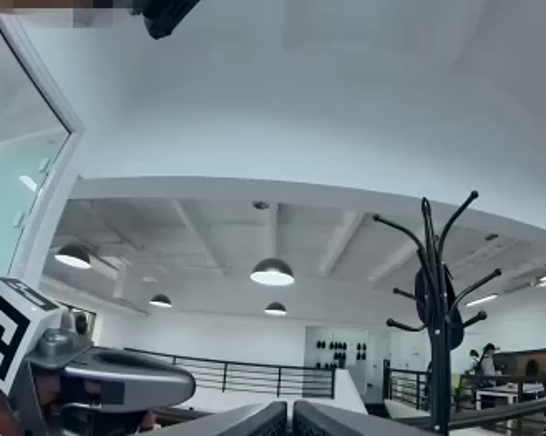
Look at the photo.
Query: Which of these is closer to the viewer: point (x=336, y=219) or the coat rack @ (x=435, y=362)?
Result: The coat rack @ (x=435, y=362).
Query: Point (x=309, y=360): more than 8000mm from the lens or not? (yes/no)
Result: No.
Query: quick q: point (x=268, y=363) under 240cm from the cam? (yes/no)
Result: No.
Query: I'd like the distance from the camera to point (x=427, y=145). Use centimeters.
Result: 154.8cm.
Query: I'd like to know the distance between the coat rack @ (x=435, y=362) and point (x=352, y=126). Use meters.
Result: 1.451m.
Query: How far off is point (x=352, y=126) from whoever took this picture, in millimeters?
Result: 1579mm.
